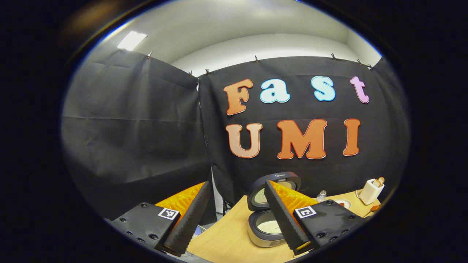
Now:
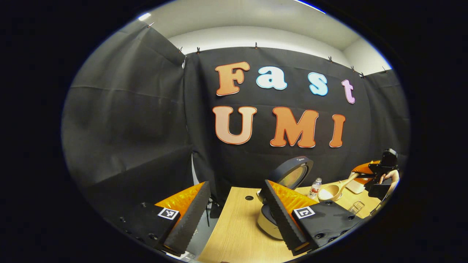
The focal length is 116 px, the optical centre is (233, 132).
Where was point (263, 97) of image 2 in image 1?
[267, 112]
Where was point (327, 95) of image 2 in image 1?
[335, 99]
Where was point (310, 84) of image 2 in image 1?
[315, 90]
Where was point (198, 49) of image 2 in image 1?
[207, 71]
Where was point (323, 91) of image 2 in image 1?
[330, 95]
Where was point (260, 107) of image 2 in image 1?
[266, 123]
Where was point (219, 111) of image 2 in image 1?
[231, 129]
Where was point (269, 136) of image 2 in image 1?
[277, 150]
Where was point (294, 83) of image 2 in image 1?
[297, 93]
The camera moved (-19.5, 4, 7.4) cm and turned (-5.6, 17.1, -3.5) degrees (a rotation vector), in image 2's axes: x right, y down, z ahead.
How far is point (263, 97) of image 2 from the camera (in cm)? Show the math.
In image 1: (267, 112)
Lens distortion: too large to triangulate
Depth by eye ~ 78.1 cm
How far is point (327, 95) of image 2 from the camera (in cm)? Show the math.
In image 1: (335, 99)
Lens distortion: too large to triangulate
Depth by eye ~ 67.1 cm
